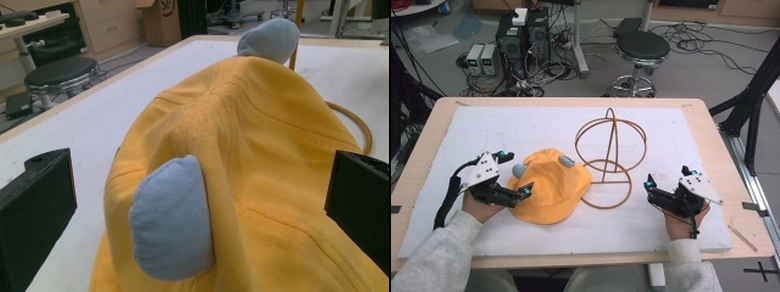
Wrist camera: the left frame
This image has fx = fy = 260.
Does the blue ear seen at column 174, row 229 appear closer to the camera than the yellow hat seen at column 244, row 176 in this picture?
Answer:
Yes.
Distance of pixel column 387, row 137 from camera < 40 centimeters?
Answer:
Yes.
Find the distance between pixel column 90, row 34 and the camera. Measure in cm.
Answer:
262.1 centimeters.
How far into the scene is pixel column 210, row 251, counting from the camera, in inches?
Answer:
3.7 inches.
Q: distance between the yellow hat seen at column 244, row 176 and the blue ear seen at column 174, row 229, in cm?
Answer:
6.4 centimeters.
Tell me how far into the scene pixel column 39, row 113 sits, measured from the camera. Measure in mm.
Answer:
1862 millimeters.
